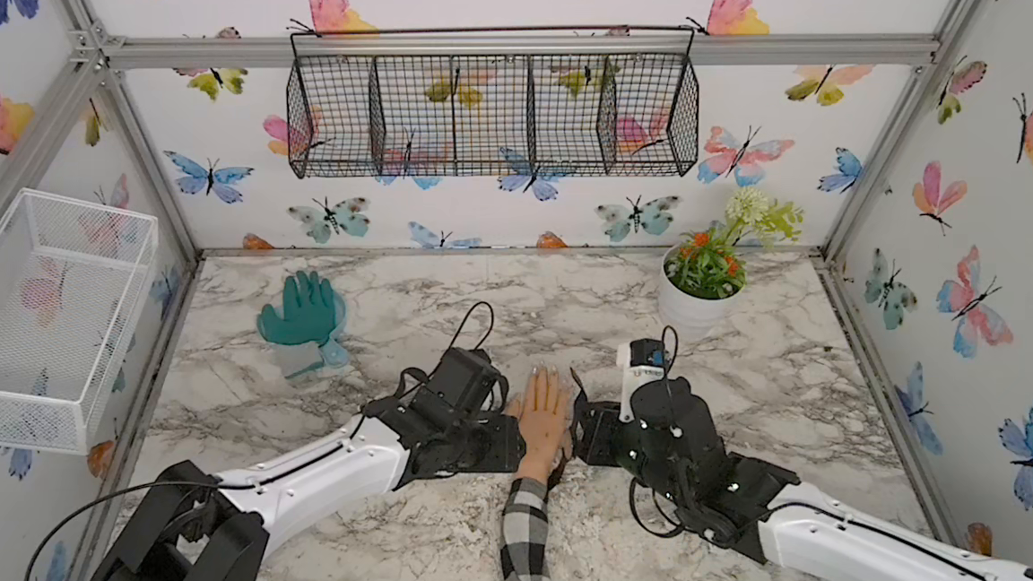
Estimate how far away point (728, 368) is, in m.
1.078
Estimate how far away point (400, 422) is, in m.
0.641
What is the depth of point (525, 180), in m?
1.165
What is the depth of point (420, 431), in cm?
64.5
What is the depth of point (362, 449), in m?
0.584
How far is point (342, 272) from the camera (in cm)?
121.1
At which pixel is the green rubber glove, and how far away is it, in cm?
(315, 310), 114.1 cm
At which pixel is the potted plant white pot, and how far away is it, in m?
(704, 273), 1.000 m
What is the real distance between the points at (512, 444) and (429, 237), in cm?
56.5
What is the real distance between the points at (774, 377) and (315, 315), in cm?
75.1
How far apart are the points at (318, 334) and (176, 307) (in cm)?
32.0
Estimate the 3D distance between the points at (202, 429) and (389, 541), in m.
0.339
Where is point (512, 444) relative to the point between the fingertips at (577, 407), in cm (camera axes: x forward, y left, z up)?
-3.8, 8.2, -3.8
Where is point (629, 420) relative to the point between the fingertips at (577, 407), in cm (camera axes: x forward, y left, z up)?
-9.8, -4.2, 0.0
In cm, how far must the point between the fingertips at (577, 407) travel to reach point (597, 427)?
11.0
